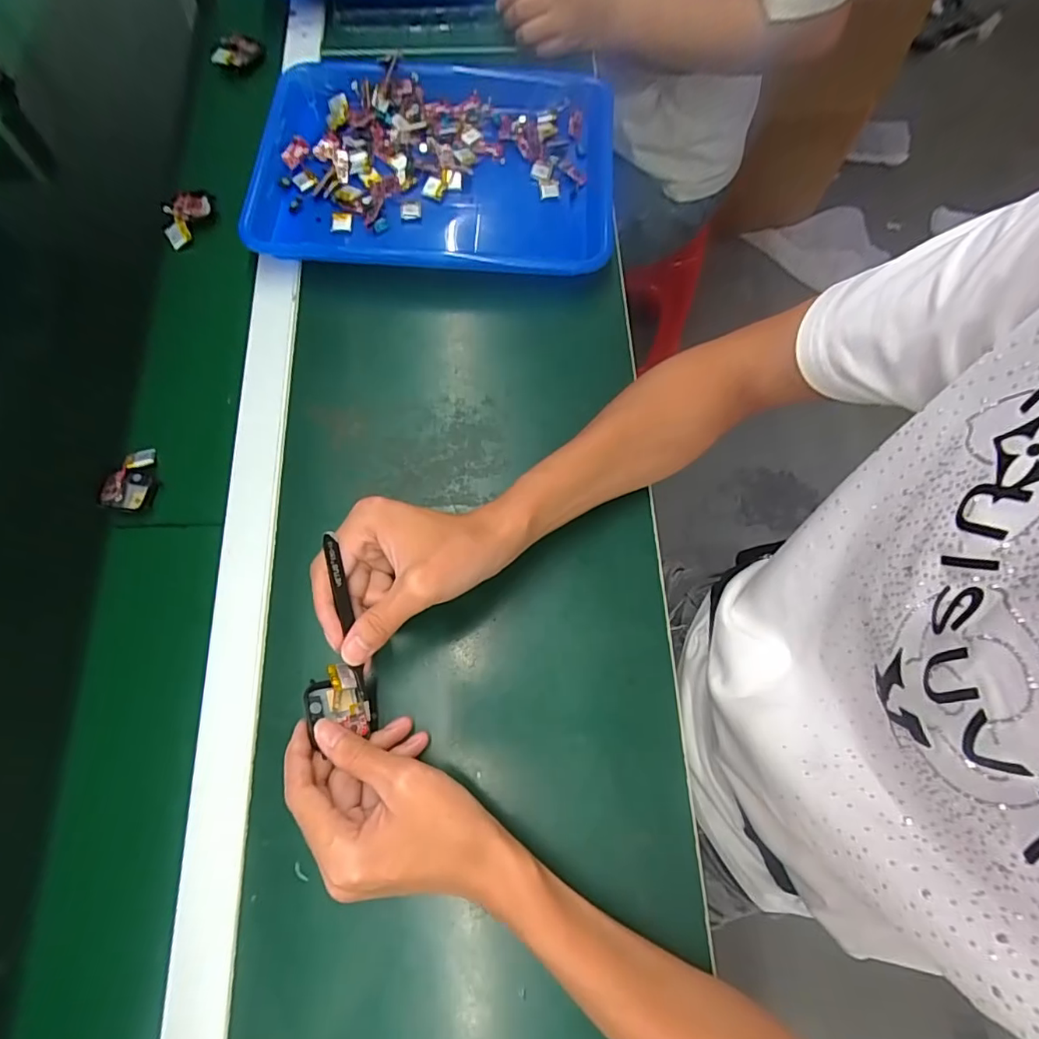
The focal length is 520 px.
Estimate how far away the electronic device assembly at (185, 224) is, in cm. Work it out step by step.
Endpoints: (181, 191), (181, 250)
True span ≈ 5.8 cm
Span in the image = 250 − 191 = 59 px
Distance from the camera = focal length × true span ÷ span in the image = 520 × 5.8 ÷ 59 = 51.1 cm
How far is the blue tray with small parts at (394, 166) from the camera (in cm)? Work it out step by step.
Endpoints: (256, 154), (613, 177)
True span ≈ 35.1 cm
Span in the image = √((613 − 256)² + (177 − 154)²) = 358 px
Distance from the camera = focal length × true span ÷ span in the image = 520 × 35.1 ÷ 358 = 51.0 cm
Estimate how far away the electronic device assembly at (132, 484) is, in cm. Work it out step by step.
Endpoints: (134, 451), (134, 513)
True span ≈ 5.1 cm
Span in the image = 513 − 451 = 62 px
Distance from the camera = focal length × true span ÷ span in the image = 520 × 5.1 ÷ 62 = 42.8 cm
